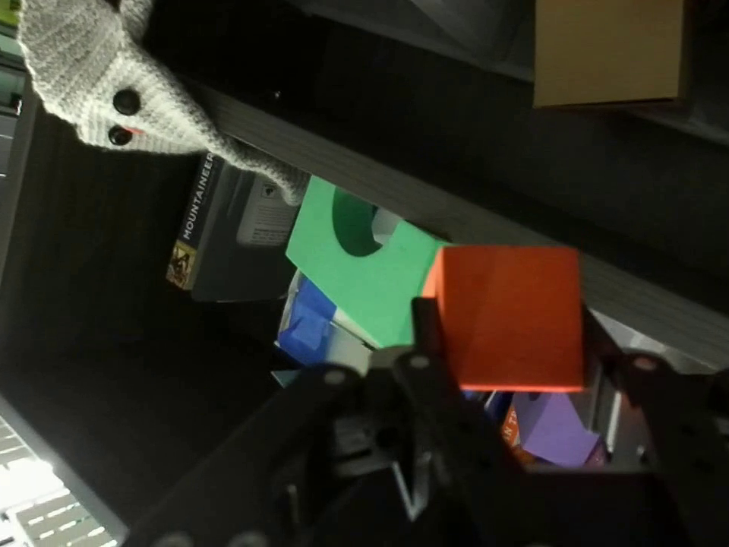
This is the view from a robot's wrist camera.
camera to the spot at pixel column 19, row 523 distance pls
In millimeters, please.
3573 mm from the camera.
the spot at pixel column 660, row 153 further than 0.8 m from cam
No
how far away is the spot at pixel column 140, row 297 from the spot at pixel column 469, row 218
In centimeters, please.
51 cm
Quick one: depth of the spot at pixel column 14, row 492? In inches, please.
I'd estimate 148 in.
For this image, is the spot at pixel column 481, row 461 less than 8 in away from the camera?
Yes
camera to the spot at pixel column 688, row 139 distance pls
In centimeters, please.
Looks like 54 cm.
